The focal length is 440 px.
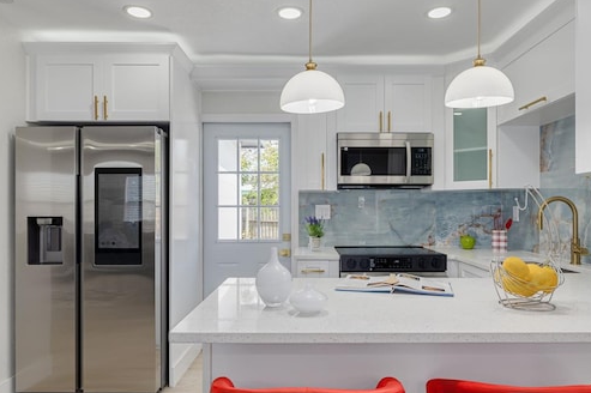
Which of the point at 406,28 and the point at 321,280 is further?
the point at 406,28

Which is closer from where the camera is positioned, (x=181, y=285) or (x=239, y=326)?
(x=239, y=326)

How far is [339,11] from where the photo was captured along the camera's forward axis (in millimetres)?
2672

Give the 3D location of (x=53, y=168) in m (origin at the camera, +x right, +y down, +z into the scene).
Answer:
(-1.56, -0.18, 2.89)

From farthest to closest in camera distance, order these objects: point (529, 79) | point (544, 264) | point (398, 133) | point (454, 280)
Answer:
point (398, 133), point (529, 79), point (454, 280), point (544, 264)

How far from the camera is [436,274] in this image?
3.23 metres

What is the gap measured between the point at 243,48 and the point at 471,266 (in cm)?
229

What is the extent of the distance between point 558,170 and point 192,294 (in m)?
2.92

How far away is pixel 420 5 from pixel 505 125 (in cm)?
119

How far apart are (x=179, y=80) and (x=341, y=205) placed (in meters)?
1.70

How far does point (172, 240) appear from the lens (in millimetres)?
3079

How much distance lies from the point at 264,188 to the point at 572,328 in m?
2.95

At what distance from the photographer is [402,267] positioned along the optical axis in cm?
321

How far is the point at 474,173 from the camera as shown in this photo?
3.39 m

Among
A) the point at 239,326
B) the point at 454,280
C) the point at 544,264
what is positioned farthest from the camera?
the point at 454,280

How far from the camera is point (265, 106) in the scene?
387cm

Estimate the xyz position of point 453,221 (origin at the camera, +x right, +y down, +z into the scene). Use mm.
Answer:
(1411, 220, 3860)

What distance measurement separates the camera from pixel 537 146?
3295mm

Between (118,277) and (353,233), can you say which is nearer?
(118,277)

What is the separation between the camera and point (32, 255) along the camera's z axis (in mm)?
2893

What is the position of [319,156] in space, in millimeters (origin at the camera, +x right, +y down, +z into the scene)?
(200, -328, 3608)

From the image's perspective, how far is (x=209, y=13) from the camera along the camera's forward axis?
9.02 feet

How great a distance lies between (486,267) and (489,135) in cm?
112
